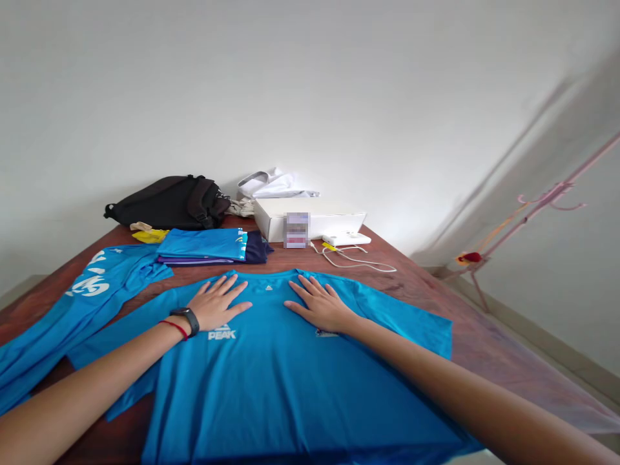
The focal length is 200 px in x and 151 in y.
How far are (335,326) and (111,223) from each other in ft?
3.712

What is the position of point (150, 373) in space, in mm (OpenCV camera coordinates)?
(-233, 280, 251)

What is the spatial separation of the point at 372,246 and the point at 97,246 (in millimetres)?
907

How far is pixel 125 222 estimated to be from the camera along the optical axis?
1.816 ft

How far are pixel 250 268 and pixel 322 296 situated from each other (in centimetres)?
20.3

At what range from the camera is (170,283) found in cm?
42.0

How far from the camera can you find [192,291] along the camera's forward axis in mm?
408

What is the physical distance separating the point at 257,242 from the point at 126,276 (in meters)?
0.376

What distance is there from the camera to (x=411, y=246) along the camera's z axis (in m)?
1.612

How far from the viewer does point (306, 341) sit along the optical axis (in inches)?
14.75

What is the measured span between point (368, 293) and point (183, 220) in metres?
0.613

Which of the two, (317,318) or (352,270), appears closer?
(317,318)

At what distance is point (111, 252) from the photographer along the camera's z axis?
450 mm

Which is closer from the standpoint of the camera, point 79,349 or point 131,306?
point 79,349

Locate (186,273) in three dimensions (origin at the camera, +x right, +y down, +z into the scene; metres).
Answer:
(-0.321, 0.146, 0.465)

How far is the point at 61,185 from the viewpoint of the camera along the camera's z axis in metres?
0.749

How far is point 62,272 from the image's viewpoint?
37.0 cm

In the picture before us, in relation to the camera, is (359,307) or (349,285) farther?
(349,285)

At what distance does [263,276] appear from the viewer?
0.503 meters

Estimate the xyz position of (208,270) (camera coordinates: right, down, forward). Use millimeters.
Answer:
(-270, 136, 489)

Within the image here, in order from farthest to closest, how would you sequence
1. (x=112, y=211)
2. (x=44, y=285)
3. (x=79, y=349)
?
1. (x=112, y=211)
2. (x=44, y=285)
3. (x=79, y=349)

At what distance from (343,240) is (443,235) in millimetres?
1106

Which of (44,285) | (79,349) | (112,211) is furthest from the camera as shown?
(112,211)
